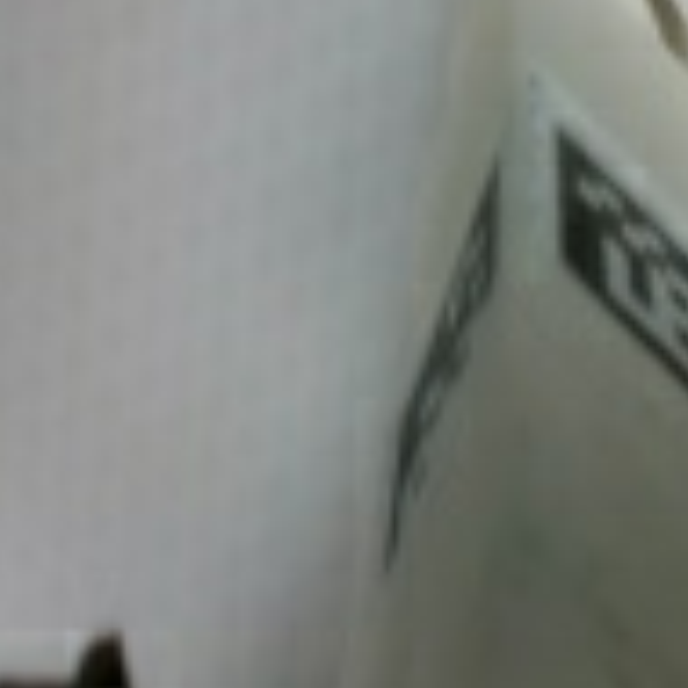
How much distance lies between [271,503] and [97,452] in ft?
0.098

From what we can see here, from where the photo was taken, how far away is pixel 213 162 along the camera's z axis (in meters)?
0.196

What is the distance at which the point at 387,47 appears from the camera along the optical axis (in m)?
0.189

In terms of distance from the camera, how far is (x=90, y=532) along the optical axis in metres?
0.214

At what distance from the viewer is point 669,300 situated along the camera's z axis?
104 millimetres

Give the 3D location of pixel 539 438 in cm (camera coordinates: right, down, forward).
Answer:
(1.3, 0.4, 7.9)

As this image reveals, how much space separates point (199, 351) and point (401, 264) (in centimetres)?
3.6

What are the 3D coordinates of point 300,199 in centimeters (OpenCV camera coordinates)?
(-0.7, -1.4, 19.7)

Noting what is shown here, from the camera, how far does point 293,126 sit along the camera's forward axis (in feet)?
0.636

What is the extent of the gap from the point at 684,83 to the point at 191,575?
4.15 inches

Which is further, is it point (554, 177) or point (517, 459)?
point (554, 177)

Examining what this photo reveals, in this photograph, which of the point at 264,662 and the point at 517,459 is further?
the point at 264,662

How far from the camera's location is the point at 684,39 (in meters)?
0.160

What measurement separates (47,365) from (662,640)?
0.502ft

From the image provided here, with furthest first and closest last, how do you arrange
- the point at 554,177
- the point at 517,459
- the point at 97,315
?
1. the point at 97,315
2. the point at 554,177
3. the point at 517,459

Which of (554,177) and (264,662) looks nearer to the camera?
(554,177)

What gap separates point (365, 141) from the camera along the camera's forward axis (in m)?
0.193

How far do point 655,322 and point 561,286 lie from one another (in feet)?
0.037

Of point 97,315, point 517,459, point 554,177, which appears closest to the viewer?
point 517,459

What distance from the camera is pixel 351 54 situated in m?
0.190

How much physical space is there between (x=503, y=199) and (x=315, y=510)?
0.109m

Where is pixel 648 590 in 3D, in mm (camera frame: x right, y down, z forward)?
(20, 9, 74)

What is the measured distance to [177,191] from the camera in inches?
7.80
